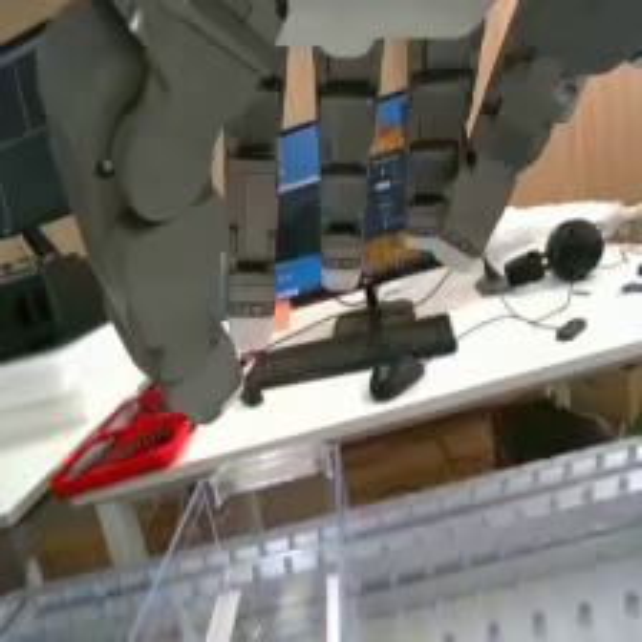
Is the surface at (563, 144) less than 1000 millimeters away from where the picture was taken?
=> No
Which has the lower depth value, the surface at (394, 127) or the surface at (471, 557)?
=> surface at (471, 557)
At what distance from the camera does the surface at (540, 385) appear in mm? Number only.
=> 613
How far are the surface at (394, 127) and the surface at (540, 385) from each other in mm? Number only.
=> 550
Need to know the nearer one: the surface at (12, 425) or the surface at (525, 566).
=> surface at (525, 566)
